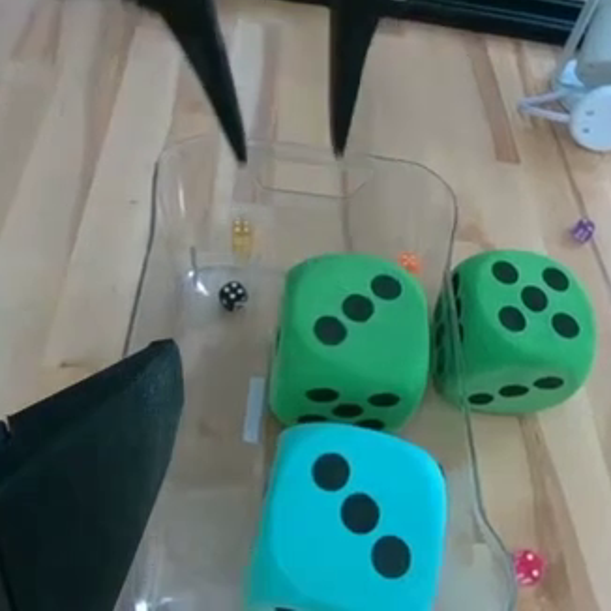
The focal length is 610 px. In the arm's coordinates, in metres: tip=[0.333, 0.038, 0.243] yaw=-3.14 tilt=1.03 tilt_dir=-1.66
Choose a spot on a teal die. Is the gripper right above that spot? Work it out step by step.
Teal die: at (353, 525)
Spot straight below the gripper: (323, 582)
Gap right in the picture ≈ 0.011 m
Gap up in the picture ≈ 0.023 m
Picture right, in the arm's axes = (cos(yaw), sin(yaw)) = (cos(-3.14), sin(-3.14)) = (-1.000, -0.002)
Picture up, in the arm's axes = (-sin(yaw), cos(yaw)) = (0.002, -1.000)
Move = gap right × picture right + gap up × picture up = 0.011 × (-1.000, -0.002) + 0.023 × (0.002, -1.000) = (-0.011, -0.023) m
Goal = tip + move = (0.333, 0.038) + (-0.011, -0.023) = (0.322, 0.015) m
Distance to move = √((-0.011)² + (-0.023)²) = 0.025 m
Lined up (within 0.02 m)? 0.025 ≥ 0.02, so no
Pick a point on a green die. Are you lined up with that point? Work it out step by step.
Green die: at (353, 340)
Spot straight below the gripper: (323, 582)
Gap right in the picture ≈ 0.009 m
Gap up in the picture ≈ 0.113 m
Picture right, in the arm's axes = (cos(yaw), sin(yaw)) = (cos(-3.14), sin(-3.14)) = (-1.000, -0.002)
Picture up, in the arm's axes = (-sin(yaw), cos(yaw)) = (0.002, -1.000)
Move = gap right × picture right + gap up × picture up = 0.009 × (-1.000, -0.002) + 0.113 × (0.002, -1.000) = (-0.009, -0.113) m
Goal = tip + move = (0.333, 0.038) + (-0.009, -0.113) = (0.324, -0.075) m
Distance to move = √((-0.009)² + (-0.113)²) = 0.113 m
Lined up (within 0.02 m)? 0.113 ≥ 0.02, so no
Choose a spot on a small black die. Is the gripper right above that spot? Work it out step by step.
Small black die: at (231, 295)
Spot straight below the gripper: (323, 582)
Gap right in the picture ≈ -0.061 m
Gap up in the picture ≈ 0.177 m
Picture right, in the arm's axes = (cos(yaw), sin(yaw)) = (cos(-3.14), sin(-3.14)) = (-1.000, -0.002)
Picture up, in the arm's axes = (-sin(yaw), cos(yaw)) = (0.002, -1.000)
Move = gap right × picture right + gap up × picture up = -0.061 × (-1.000, -0.002) + 0.177 × (0.002, -1.000) = (0.061, -0.177) m
Goal = tip + move = (0.333, 0.038) + (0.061, -0.177) = (0.394, -0.139) m
Distance to move = √(0.061² + (-0.177)²) = 0.187 m
Lined up (within 0.02 m)? 0.187 ≥ 0.02, so no
